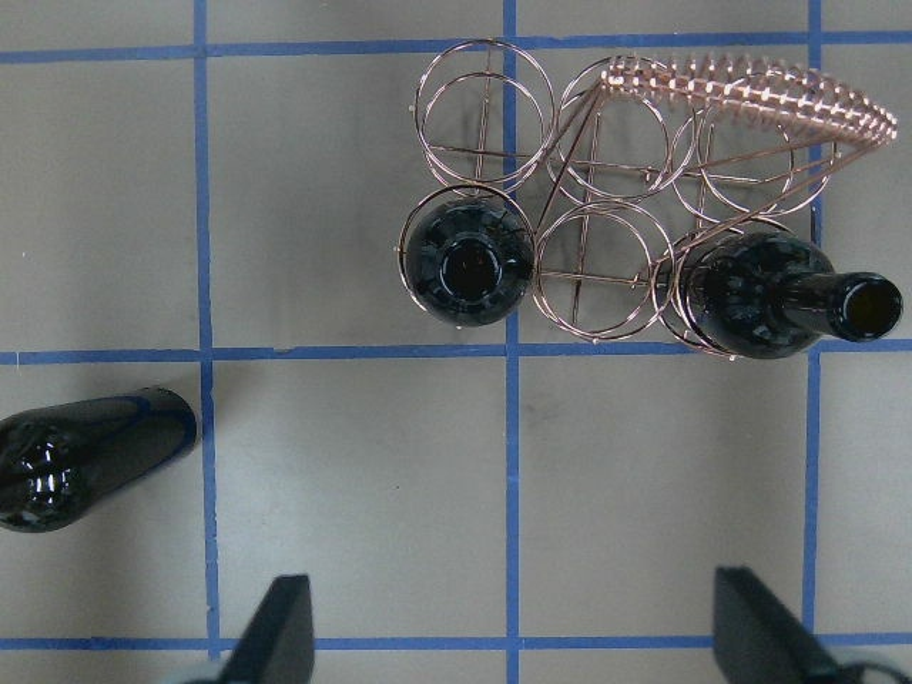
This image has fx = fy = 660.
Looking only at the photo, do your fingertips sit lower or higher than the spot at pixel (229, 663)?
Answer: Higher.
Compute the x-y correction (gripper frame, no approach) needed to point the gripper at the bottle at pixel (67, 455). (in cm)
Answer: Left: 23.5 centimetres, then down: 2.5 centimetres.
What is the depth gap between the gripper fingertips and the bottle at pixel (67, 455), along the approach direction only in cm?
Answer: 21.2 centimetres.
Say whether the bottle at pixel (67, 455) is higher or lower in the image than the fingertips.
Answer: Higher.
